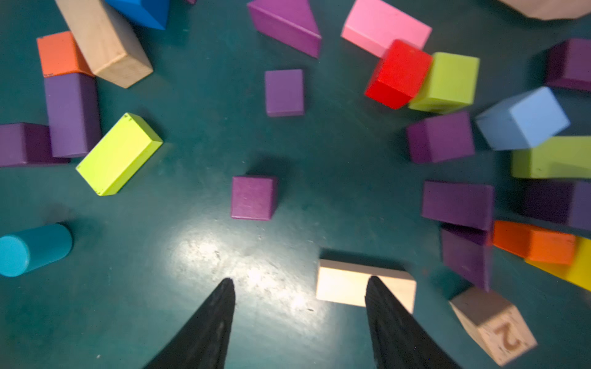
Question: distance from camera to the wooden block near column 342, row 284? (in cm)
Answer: 16.3 centimetres

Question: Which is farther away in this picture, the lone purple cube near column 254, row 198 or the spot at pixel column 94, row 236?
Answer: the spot at pixel column 94, row 236

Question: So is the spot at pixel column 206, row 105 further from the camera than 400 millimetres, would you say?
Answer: no

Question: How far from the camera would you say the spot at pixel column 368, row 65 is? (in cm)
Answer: 17.5 centimetres

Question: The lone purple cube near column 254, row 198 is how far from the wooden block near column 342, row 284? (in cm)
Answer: 9.4 centimetres

